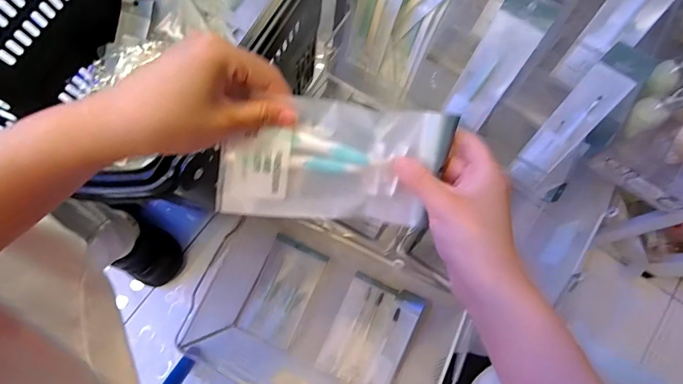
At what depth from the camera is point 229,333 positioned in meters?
0.67

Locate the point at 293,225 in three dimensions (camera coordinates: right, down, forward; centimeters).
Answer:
(-8.7, 6.1, 70.6)

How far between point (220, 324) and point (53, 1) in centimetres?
53.8

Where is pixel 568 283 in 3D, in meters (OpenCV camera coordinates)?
(0.336, 0.136, 0.571)

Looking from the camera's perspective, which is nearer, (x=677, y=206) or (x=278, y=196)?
(x=278, y=196)

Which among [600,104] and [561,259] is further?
[561,259]

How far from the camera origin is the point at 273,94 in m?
0.26

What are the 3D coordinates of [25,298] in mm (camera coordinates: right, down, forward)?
(-244, 83, 298)

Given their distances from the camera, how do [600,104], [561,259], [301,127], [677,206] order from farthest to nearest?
[561,259] > [677,206] > [600,104] > [301,127]

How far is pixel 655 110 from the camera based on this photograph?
521 millimetres

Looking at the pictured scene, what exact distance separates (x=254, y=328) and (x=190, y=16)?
1.709ft

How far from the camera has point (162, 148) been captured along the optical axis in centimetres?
21.8

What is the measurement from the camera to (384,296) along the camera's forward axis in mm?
697

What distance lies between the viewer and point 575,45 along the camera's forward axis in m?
0.48

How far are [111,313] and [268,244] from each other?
0.34 metres

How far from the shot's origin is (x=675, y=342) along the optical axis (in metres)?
0.74

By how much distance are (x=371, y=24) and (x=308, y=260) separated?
1.347 ft

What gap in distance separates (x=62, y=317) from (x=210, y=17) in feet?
1.59

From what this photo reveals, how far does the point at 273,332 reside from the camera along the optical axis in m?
0.68

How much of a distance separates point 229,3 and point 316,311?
1.760 feet

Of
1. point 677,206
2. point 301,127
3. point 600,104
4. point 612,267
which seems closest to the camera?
point 301,127

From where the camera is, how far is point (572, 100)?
1.529ft

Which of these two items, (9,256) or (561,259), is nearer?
(9,256)
